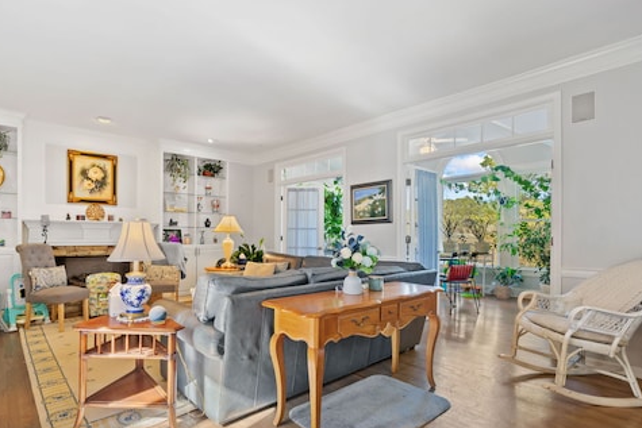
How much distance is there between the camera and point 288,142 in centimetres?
649

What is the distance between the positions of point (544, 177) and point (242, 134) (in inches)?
217

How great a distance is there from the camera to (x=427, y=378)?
9.27 feet

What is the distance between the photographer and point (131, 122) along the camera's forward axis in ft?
16.7

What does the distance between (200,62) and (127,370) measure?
113 inches

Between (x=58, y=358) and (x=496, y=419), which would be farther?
(x=58, y=358)

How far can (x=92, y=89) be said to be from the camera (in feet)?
12.7

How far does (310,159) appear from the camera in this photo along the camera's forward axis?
6323mm

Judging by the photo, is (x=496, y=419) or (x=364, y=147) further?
(x=364, y=147)

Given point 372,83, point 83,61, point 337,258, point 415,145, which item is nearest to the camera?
point 337,258

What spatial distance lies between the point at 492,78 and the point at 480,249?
4296mm

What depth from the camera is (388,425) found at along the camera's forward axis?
2162mm

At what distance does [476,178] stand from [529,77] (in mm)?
3920

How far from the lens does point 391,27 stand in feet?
9.76

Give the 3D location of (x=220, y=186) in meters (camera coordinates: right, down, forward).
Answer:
(-2.07, -0.54, 7.08)

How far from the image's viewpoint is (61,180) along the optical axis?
5.12 m

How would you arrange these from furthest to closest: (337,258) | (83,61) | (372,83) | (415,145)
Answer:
1. (415,145)
2. (372,83)
3. (83,61)
4. (337,258)

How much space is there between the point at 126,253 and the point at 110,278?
104 inches

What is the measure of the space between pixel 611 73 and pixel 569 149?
0.69 m

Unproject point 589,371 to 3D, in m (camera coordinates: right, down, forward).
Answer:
(2.12, 1.27, 3.04)

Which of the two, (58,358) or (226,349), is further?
(58,358)

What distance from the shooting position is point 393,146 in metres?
5.15

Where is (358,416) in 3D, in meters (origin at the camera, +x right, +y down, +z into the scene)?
(0.23, 1.30, 2.26)
